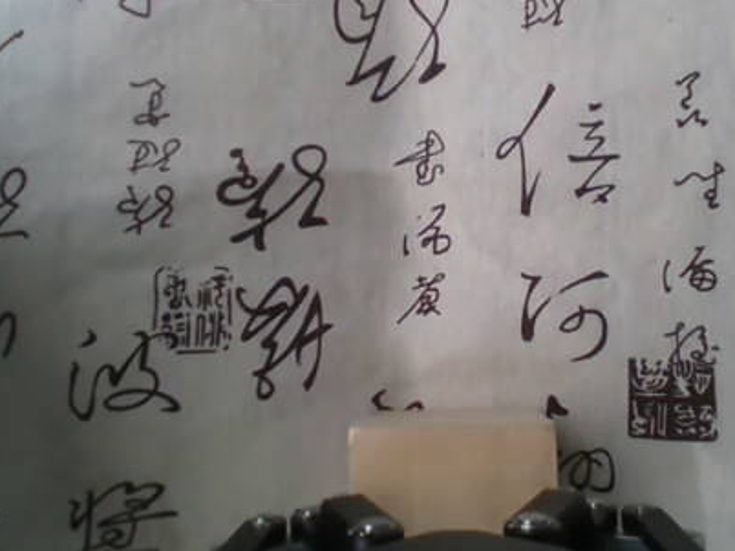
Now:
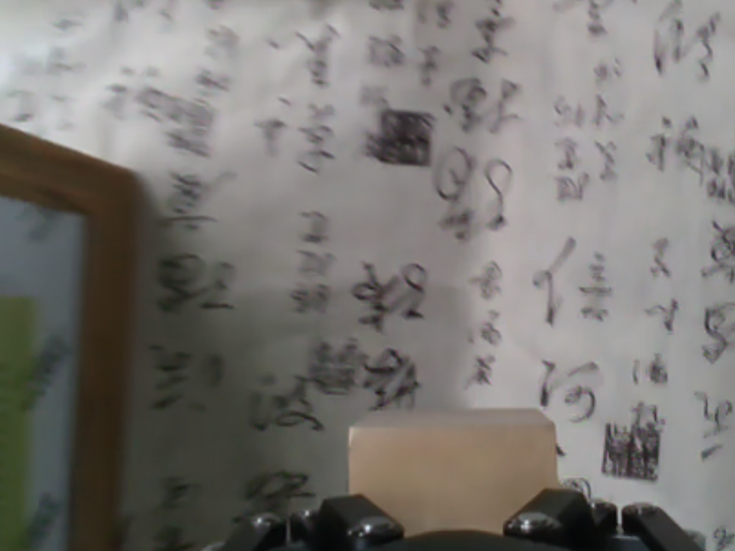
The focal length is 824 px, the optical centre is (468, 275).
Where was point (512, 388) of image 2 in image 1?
[476, 319]
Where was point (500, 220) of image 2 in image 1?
[436, 67]
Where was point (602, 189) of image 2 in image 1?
[590, 5]
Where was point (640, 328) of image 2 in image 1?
[668, 209]
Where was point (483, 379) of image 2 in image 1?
[429, 309]
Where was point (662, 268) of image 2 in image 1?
[694, 115]
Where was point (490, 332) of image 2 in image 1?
[435, 236]
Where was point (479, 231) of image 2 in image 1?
[406, 86]
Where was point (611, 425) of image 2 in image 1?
[636, 360]
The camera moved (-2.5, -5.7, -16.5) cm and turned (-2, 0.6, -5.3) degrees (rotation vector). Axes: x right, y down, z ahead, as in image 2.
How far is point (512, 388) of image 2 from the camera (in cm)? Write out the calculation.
In image 1: (476, 319)
Lens distortion: small
Without the rotation = (476, 319) rotated by (2, -0.6, 5.3) degrees = (465, 290)
Parallax in y = 290 - 388 = -98 px
Pixels from centre = 290 - 275 = 15 px
Depth = (focal length · move down - pixels from centre · move ahead) / parallax = (824 · (-5.7) - 15 · (-16.5)) / (-98) = (-4696.8 - (-247.5)) / (-98) = -4449.3 / (-98) = 45.4 cm
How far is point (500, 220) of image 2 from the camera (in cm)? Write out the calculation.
In image 1: (436, 67)
Lens distortion: small
Without the rotation = (436, 67) rotated by (2, -0.6, 5.3) degrees = (448, 34)
Parallax in y = 34 - 220 = -186 px
Pixels from centre = 34 - 275 = -241 px
Depth = (focal length · move down - pixels from centre · move ahead) / parallax = (824 · (-5.7) - (-241) · (-16.5)) / (-186) = (-4696.8 - 3976.5) / (-186) = -8673.3 / (-186) = 46.6 cm
